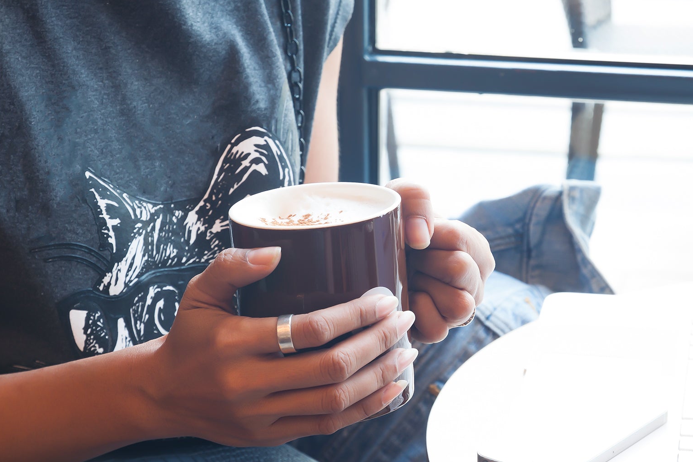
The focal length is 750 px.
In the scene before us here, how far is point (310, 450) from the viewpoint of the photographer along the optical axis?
126 cm

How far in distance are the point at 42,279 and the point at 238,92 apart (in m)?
0.30

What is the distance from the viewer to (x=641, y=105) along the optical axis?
1.50 metres

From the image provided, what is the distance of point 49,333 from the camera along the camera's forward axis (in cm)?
74

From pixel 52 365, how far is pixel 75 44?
320 mm

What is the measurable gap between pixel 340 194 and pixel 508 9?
3.61 feet

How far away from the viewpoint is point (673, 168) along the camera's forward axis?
154cm

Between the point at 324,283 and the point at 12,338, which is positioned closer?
the point at 324,283

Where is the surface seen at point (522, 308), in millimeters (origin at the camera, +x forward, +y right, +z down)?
(1255, 291, 128)

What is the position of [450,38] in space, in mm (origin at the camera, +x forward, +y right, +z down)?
(1604, 220, -408)

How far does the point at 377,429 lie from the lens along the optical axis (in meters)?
1.20

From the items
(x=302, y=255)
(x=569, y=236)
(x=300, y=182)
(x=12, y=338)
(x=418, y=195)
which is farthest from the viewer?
(x=569, y=236)

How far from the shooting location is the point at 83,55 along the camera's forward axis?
29.6 inches

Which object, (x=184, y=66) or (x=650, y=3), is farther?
(x=650, y=3)

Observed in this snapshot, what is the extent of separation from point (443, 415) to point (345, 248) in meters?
0.27

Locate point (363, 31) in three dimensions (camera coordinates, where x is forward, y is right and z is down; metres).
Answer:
(1.56, 0.04, -0.41)

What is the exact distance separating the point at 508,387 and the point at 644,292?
293mm

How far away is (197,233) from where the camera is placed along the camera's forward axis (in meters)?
0.84

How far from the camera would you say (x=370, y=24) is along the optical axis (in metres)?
1.58

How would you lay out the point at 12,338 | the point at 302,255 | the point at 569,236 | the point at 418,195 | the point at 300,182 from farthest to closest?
1. the point at 569,236
2. the point at 300,182
3. the point at 12,338
4. the point at 418,195
5. the point at 302,255

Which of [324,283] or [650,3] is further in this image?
[650,3]

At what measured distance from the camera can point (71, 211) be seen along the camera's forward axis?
2.40 ft

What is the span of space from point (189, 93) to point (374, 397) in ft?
1.42
